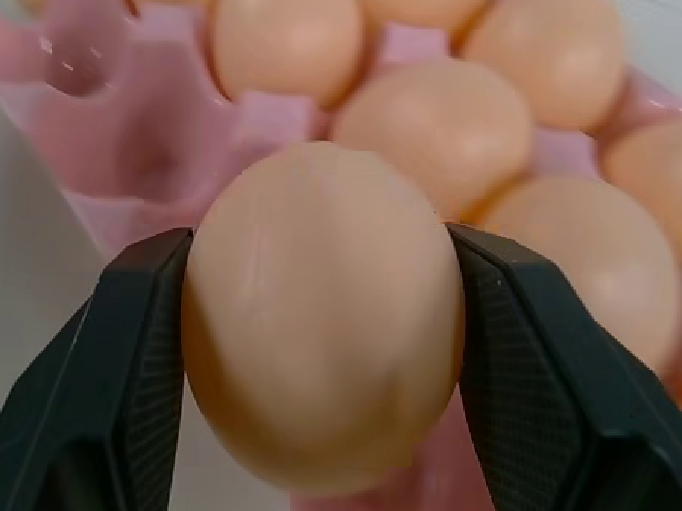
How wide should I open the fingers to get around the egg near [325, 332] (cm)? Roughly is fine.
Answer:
4 cm
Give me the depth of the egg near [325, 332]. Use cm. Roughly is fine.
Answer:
7 cm
